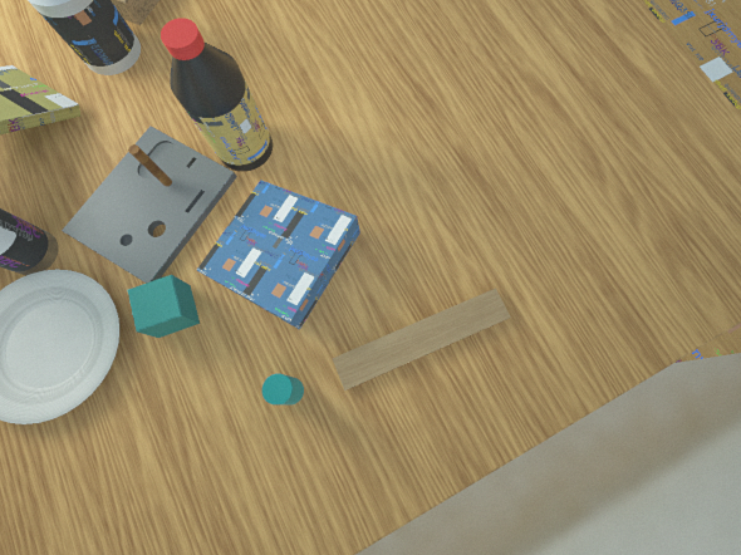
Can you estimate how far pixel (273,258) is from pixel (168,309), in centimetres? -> 10.8
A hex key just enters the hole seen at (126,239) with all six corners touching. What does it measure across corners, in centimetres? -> 1.4
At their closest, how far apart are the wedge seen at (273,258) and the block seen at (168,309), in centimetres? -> 1.7
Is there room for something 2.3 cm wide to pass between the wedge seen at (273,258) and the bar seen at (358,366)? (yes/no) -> yes
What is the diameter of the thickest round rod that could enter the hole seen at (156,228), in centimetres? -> 1.9
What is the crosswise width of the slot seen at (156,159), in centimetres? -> 2.5
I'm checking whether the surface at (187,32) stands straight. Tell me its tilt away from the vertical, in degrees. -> 90
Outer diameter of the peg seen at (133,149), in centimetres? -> 1.0
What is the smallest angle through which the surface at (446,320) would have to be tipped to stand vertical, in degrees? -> 90
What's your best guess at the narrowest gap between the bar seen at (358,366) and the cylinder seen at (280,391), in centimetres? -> 3.7
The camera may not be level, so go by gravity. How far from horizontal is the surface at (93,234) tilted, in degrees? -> 0
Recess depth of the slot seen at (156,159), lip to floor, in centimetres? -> 0.4
